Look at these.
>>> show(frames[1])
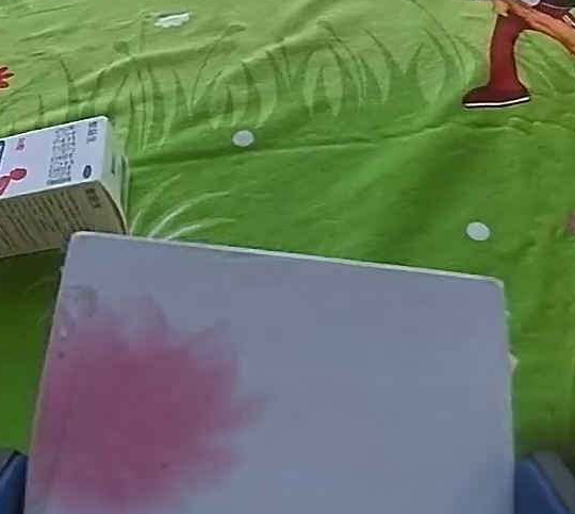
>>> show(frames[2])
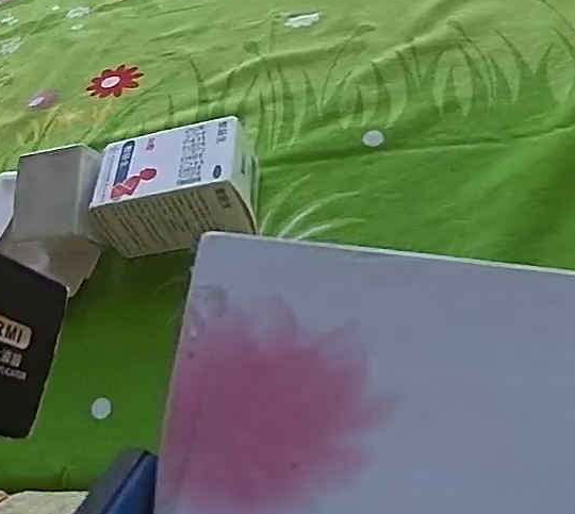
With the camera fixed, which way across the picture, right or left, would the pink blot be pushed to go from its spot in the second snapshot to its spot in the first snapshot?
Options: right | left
left
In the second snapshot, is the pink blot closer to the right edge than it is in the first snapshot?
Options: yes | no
yes
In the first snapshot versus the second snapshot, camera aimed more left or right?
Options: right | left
right
